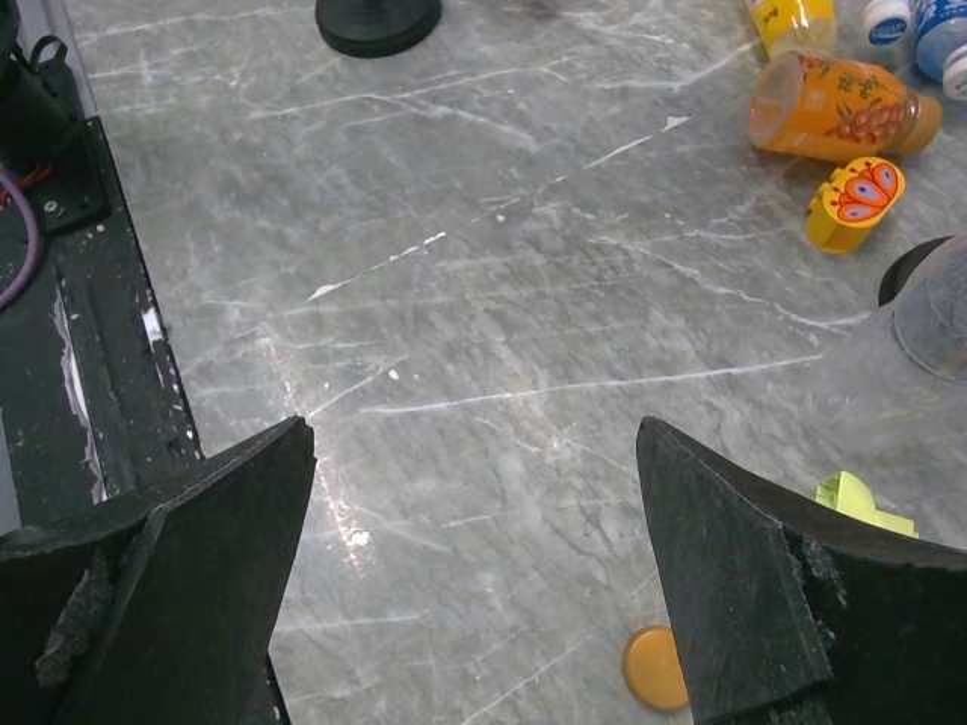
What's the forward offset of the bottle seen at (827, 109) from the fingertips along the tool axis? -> approx. 289 mm
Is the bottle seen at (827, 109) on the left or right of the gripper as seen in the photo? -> right
